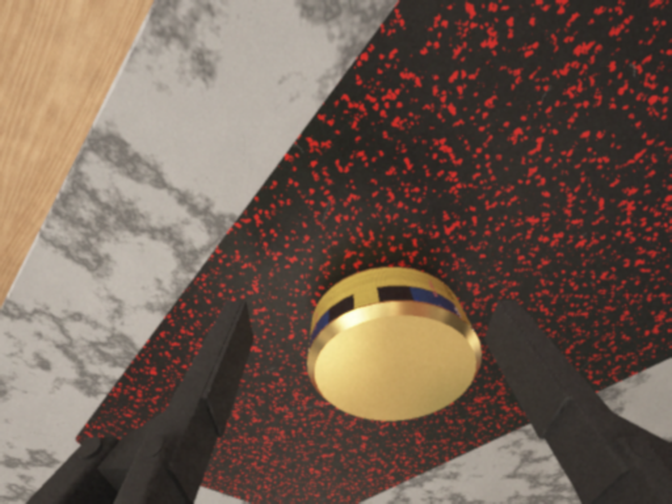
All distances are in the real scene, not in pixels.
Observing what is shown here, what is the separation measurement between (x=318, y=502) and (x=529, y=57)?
15.16 inches

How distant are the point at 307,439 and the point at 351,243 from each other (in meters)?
0.183

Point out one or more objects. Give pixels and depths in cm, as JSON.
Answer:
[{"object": "can", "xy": [391, 345], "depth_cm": 13.2}]

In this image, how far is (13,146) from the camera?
0.869m

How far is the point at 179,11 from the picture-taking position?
0.101 meters

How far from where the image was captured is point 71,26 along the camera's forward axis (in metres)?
0.723

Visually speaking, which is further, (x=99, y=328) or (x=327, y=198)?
(x=99, y=328)

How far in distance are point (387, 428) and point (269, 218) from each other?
191mm

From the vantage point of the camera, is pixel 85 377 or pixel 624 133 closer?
pixel 624 133

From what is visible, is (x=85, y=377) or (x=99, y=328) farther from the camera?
(x=85, y=377)

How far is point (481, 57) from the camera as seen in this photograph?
10.6 cm

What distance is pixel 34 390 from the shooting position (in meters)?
0.211

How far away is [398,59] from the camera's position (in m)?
0.107

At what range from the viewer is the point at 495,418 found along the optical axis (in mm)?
219

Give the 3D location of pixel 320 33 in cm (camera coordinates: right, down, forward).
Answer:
(-0.5, -7.7, 10.4)

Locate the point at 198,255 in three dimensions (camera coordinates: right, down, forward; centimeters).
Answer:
(-7.1, 0.2, 15.1)

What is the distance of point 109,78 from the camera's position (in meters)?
0.777

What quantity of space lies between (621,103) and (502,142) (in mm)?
44
